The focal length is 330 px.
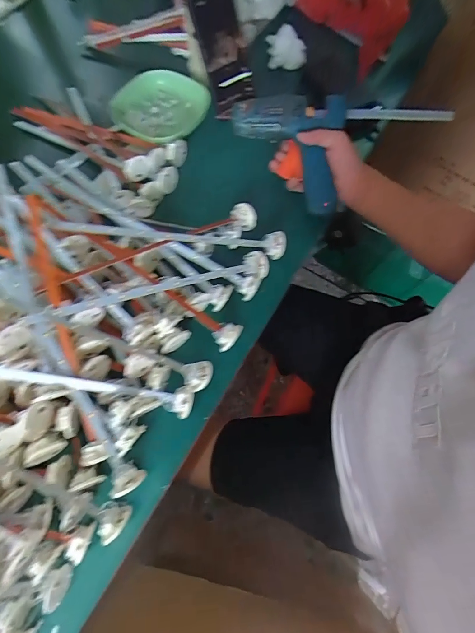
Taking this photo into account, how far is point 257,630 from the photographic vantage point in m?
0.461

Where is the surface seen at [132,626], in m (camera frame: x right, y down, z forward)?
(-0.134, 0.397, 0.428)

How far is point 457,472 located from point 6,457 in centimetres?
40.5

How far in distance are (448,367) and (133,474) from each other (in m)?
0.327

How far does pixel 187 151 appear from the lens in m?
0.534

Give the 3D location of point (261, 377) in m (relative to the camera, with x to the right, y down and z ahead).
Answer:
(0.081, 0.203, 1.117)

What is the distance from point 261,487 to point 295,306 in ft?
1.483

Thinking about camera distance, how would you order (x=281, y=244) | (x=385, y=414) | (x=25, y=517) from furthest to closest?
(x=281, y=244) → (x=385, y=414) → (x=25, y=517)

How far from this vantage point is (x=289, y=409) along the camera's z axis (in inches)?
27.03

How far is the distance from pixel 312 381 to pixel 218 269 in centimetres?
33.9

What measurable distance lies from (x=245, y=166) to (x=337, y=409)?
405 mm

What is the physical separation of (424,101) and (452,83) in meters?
0.051

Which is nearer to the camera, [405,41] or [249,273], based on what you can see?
[249,273]

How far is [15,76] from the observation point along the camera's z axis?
74.0 centimetres

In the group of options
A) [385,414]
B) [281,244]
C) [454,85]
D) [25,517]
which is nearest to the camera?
[25,517]

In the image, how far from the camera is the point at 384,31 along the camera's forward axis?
0.634 meters

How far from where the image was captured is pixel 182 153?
20.79 inches

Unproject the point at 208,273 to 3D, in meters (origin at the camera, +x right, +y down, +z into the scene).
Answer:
(-0.037, -0.055, 0.429)

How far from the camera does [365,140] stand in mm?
616

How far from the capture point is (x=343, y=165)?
48.0 centimetres

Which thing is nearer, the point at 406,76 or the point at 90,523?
the point at 90,523

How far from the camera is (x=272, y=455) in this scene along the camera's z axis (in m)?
0.621

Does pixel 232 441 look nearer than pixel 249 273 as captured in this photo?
No
